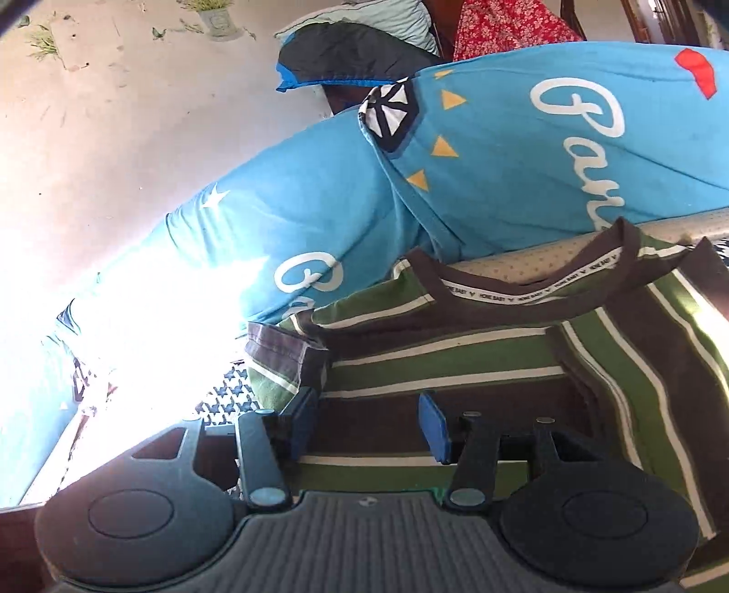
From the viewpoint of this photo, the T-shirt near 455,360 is 22.0 cm away.
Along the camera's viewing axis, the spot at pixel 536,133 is 22.0 cm out.
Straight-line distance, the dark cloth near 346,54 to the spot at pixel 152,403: 106.6 cm.
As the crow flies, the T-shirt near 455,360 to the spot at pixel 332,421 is 9.5 cm.
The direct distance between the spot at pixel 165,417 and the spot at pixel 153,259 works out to 20.2 cm.
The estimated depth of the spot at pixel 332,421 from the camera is 22.9 cm.
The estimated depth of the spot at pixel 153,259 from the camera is 37.9 cm.
